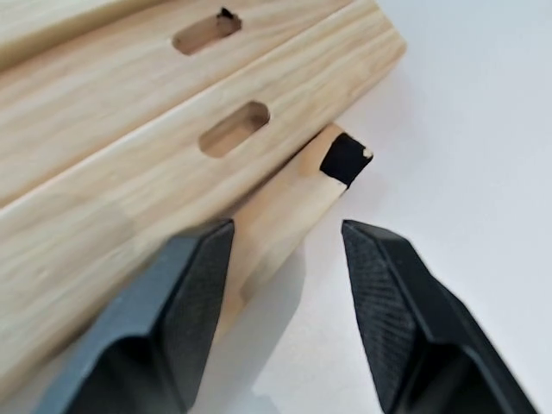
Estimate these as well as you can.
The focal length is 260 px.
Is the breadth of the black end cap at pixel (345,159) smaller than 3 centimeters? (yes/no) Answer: Yes
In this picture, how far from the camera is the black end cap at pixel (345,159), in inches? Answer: Around 4 inches
